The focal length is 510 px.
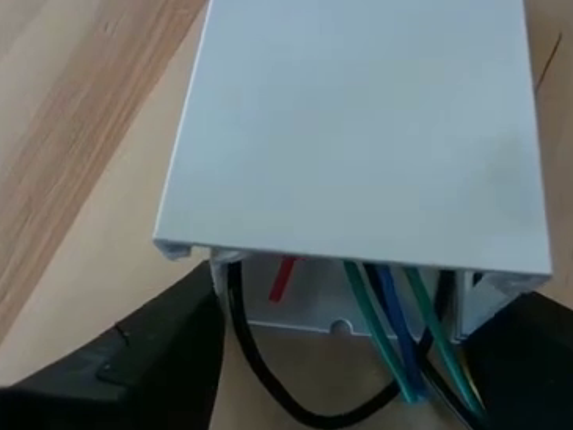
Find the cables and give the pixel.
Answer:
(401, 330)

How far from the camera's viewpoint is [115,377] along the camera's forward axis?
0.201 feet

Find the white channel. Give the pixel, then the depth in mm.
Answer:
[358,96], 78 mm

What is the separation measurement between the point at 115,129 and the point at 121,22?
35 millimetres

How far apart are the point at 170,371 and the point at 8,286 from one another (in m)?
0.068

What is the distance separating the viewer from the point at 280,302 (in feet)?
0.356

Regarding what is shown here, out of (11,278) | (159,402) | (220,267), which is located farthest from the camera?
(11,278)

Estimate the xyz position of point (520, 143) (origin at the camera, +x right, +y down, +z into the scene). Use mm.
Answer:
(35, -11, 74)

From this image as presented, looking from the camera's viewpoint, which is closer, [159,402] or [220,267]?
[159,402]

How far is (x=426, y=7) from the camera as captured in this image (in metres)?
0.085

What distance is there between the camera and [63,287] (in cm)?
11.6

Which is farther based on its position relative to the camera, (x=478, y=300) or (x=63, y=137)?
(x=63, y=137)

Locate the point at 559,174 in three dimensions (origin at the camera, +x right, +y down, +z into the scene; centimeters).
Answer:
(6.5, -1.0, 11.9)

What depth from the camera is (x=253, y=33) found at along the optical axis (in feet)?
0.276

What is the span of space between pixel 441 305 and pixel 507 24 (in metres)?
0.053

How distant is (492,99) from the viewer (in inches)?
3.04

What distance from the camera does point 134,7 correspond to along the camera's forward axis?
146mm

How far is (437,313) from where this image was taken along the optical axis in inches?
3.99
